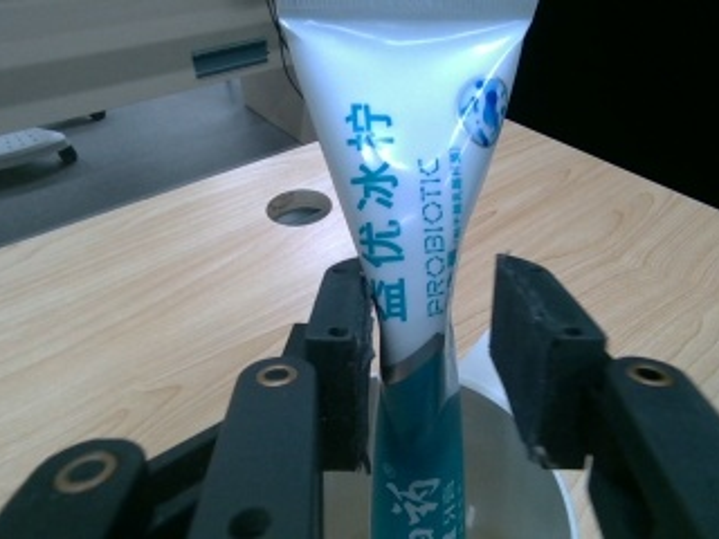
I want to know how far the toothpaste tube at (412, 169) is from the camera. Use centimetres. It's roughly 7.8 cm from the lens.
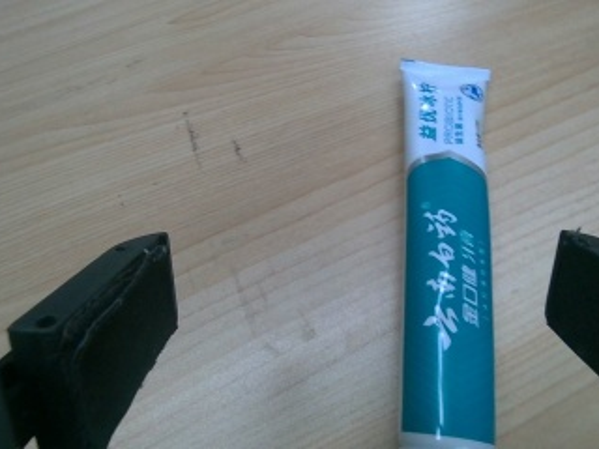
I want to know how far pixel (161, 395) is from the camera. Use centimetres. It's roughly 16.4 cm from the lens.
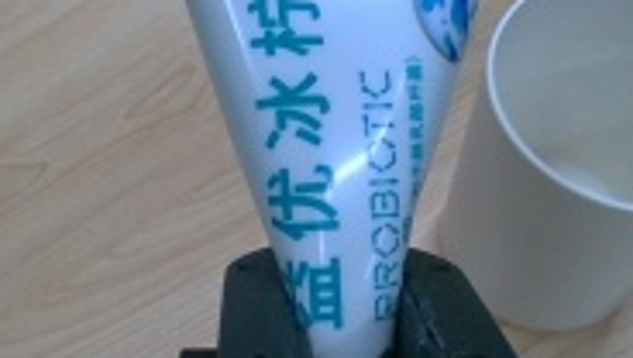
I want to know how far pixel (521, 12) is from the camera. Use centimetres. It's roughly 20.3 cm from the lens.
